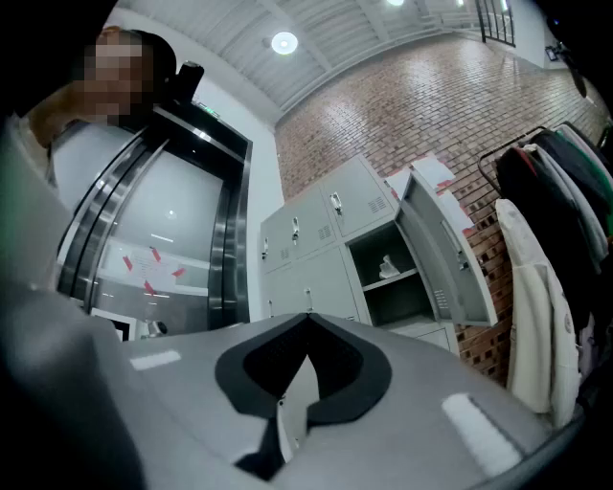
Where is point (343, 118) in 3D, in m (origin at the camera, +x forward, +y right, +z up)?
(1.492, 0.457, 1.616)

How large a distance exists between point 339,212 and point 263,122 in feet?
11.334

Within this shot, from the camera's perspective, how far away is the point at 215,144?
1108mm

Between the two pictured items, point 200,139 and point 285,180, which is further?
point 285,180

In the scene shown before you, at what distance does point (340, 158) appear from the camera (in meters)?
1.347

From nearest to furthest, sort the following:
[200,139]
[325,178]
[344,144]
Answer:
[325,178], [200,139], [344,144]

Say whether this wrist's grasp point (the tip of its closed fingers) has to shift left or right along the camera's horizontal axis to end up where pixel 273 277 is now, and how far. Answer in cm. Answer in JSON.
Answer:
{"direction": "left", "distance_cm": 20.5}

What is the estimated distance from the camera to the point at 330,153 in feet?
4.763

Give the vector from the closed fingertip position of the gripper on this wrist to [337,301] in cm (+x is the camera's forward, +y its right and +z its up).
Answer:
(47.8, 13.4, -19.7)

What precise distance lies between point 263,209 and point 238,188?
11.91 inches

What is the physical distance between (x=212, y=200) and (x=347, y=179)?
1.127m

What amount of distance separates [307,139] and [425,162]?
1607 millimetres

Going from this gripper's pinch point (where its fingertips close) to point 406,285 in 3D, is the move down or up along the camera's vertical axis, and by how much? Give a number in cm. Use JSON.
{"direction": "down", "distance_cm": 18.7}

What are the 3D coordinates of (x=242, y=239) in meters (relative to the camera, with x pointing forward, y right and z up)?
(0.955, -0.452, 0.025)

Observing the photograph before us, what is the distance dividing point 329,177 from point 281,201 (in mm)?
995

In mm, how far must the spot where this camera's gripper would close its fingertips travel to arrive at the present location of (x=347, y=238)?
570

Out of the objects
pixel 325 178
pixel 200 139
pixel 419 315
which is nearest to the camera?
pixel 419 315

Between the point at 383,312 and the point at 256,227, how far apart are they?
109.5 cm

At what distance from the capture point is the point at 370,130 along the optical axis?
3.910 feet

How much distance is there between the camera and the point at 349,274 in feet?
1.937

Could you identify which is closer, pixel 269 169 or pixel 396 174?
pixel 396 174

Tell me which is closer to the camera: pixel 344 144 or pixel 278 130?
pixel 344 144

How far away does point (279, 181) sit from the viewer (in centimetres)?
187.9

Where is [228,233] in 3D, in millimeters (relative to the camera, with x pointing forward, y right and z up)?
(1059, -628, 74)

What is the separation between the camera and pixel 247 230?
3.446 feet

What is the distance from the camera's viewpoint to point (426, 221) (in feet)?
1.126

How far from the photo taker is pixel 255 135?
6.589ft
